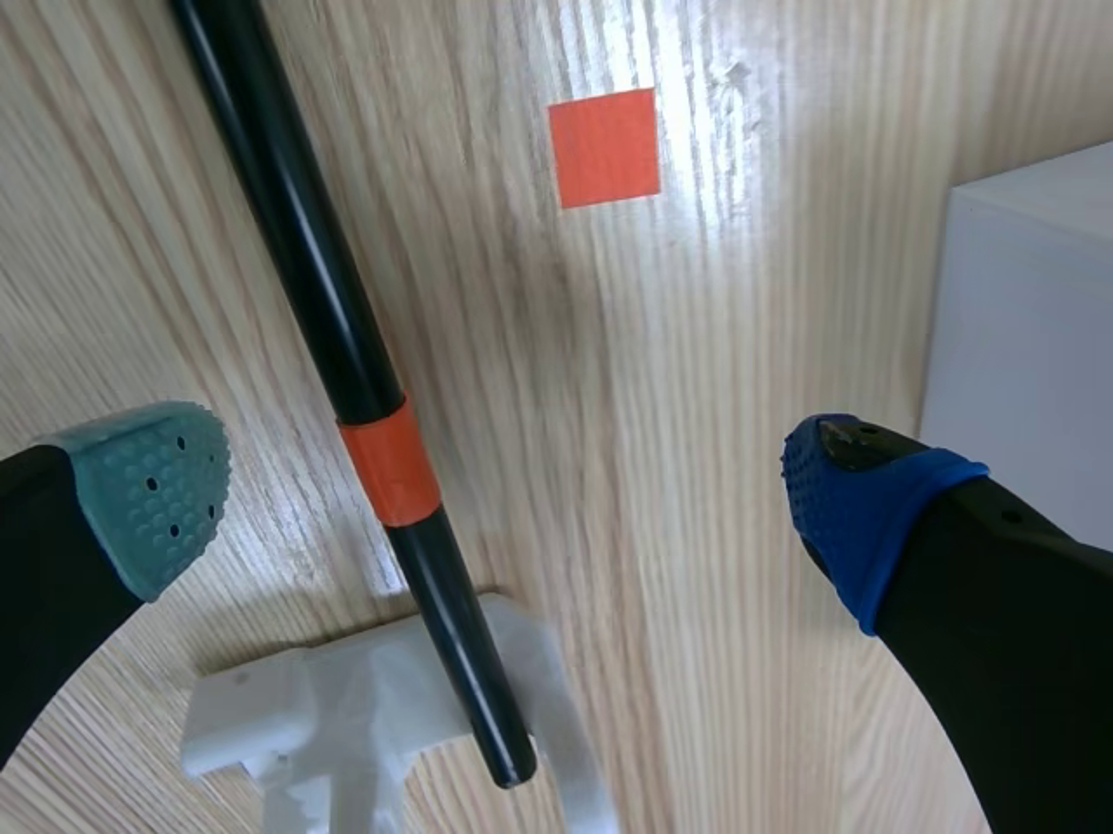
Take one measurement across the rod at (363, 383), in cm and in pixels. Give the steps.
Physical size ≈ 1.1 cm
Opposite edges: (330, 397), (393, 372)
Size in the image = √((393 - 330)² + (397 - 372)²) = 68 px
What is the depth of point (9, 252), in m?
0.108
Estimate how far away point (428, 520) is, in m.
0.123
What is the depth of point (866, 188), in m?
0.145
